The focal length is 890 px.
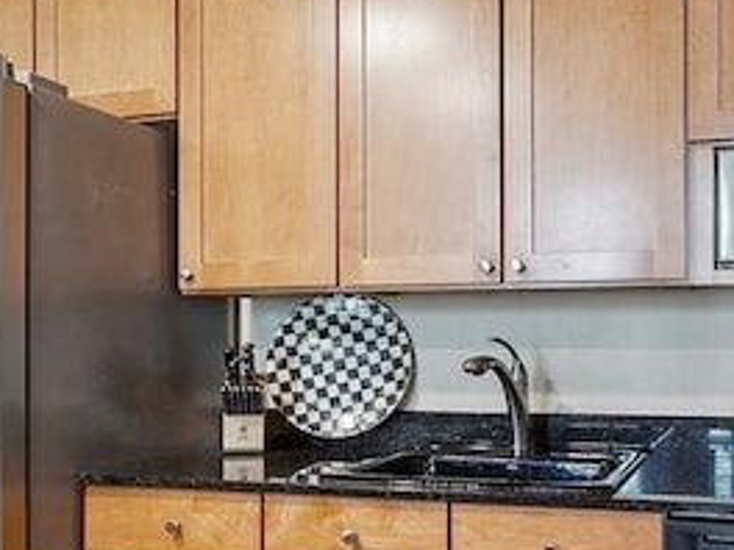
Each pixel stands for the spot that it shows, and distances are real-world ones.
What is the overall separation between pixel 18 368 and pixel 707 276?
145 cm

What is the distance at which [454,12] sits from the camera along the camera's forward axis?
6.85ft

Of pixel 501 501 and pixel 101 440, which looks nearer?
pixel 501 501

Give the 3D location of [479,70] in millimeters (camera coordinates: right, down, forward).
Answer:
(265, -466, 2050)

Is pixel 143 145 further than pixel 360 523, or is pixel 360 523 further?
pixel 143 145

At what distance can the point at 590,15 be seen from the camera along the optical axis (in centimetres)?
194

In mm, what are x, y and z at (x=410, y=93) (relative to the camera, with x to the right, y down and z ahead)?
(111, -425, 2127)

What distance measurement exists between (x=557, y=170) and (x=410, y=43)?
48 cm

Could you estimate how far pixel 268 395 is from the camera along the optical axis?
2.61 m

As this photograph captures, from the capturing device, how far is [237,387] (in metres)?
2.52

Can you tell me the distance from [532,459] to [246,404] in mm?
808

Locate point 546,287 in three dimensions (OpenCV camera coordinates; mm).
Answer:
(414, 29, 1997)

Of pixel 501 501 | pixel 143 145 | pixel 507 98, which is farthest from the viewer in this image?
pixel 143 145

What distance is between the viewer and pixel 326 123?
2.21 m

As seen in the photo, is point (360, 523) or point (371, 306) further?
point (371, 306)

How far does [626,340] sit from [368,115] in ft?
2.83

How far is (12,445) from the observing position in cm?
195

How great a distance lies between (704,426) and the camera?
2.12 m

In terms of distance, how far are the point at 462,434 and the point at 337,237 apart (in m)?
0.66

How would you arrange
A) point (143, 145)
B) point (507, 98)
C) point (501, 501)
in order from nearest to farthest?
point (501, 501)
point (507, 98)
point (143, 145)

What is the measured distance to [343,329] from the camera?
2.58 m

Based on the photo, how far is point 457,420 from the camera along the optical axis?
2.42 m

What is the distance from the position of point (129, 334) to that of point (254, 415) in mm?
402
